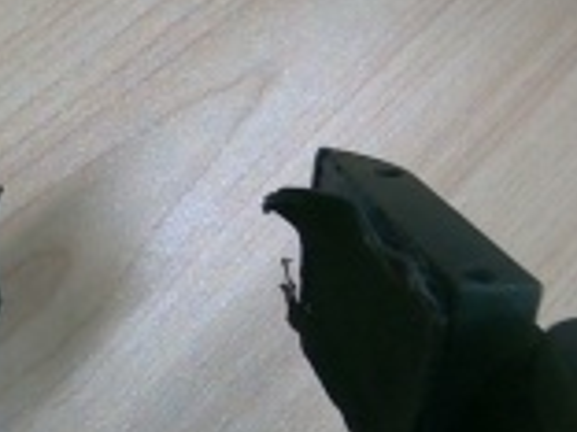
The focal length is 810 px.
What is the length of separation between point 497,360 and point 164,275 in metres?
0.068

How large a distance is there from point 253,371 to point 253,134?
1.67 inches

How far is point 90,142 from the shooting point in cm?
13.2

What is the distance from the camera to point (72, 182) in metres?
0.130

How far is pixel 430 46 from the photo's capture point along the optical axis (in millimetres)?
165

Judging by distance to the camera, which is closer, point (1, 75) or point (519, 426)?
point (519, 426)

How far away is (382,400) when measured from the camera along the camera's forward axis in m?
0.093

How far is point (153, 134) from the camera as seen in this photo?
138 mm

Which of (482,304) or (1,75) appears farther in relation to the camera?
(1,75)

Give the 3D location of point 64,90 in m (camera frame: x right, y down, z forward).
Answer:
(-0.037, -0.021, 0.130)

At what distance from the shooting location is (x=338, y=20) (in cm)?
15.6

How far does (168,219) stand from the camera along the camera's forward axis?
13.9 cm

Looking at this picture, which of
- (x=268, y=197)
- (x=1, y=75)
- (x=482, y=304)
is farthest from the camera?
(x=268, y=197)

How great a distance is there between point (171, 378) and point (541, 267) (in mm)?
81

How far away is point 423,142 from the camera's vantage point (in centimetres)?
16.4

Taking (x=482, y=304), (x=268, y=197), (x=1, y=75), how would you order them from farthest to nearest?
(x=268, y=197), (x=1, y=75), (x=482, y=304)

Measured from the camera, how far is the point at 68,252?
13.0 cm

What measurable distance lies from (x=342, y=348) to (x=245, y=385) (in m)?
0.047

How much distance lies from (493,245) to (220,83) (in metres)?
0.068

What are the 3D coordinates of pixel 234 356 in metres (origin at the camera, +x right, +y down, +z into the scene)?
(-0.010, 0.025, 0.144)

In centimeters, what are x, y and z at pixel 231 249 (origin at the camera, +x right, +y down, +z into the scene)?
(-1.1, 0.6, 14.4)

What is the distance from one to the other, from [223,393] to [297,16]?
0.228ft
